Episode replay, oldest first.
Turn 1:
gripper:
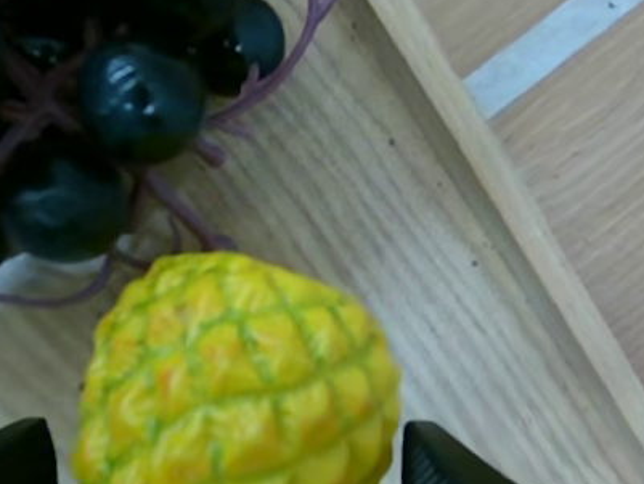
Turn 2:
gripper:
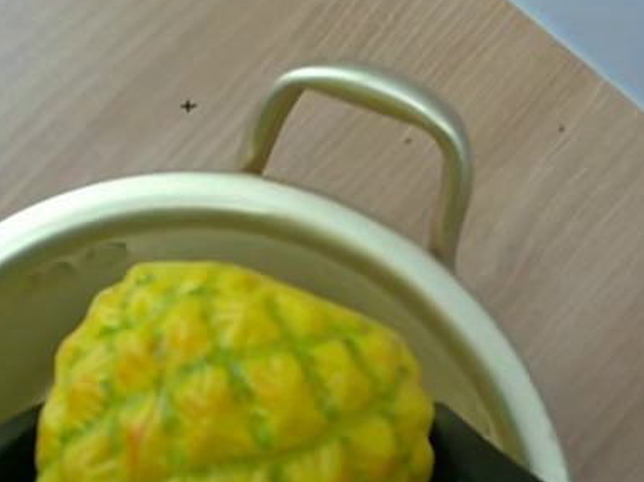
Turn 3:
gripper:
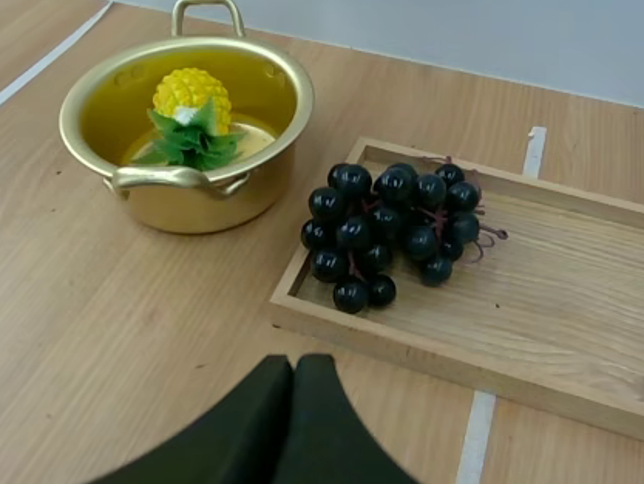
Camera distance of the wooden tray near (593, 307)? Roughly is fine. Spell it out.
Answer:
thirty-six centimetres
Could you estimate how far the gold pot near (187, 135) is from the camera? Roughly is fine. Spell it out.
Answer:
forty-one centimetres
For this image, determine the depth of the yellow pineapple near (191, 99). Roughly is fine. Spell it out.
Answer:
forty-three centimetres
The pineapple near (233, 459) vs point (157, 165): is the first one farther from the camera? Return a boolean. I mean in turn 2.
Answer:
false
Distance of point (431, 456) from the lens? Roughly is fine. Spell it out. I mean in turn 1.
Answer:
ten centimetres
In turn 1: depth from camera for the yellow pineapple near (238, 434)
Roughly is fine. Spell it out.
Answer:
eight centimetres
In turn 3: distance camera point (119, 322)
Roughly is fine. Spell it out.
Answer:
thirty-eight centimetres
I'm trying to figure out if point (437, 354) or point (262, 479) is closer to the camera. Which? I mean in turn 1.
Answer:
point (262, 479)
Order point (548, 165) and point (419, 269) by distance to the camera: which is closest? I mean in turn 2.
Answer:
point (419, 269)
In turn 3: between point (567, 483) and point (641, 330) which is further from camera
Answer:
point (641, 330)
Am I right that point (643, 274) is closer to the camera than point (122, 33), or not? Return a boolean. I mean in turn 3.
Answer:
true
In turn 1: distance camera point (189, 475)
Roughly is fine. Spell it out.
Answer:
eight centimetres
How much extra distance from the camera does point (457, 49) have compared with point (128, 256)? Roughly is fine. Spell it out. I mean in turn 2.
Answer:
eight centimetres
